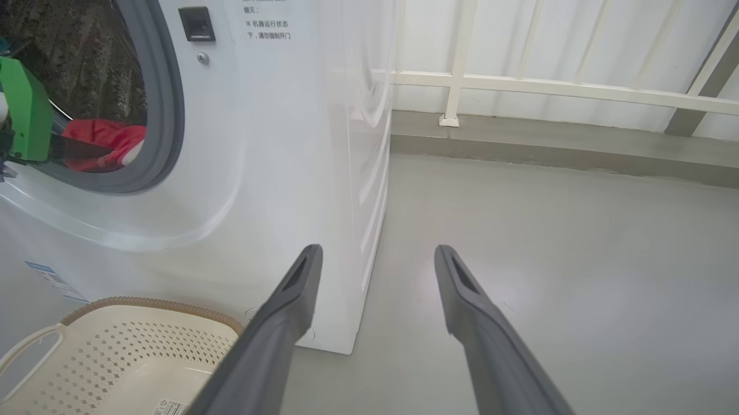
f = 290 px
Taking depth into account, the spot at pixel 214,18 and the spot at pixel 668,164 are 134.9 centimeters apart.
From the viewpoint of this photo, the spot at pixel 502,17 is 93.7 centimeters away.
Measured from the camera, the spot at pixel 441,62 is 103.8 centimeters away.
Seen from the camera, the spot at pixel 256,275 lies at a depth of 35.6 centimeters.
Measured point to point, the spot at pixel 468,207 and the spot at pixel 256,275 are 65.1 centimeters apart.
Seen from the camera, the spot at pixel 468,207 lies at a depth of 82.6 centimeters.
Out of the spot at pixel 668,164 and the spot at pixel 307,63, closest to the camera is the spot at pixel 307,63.
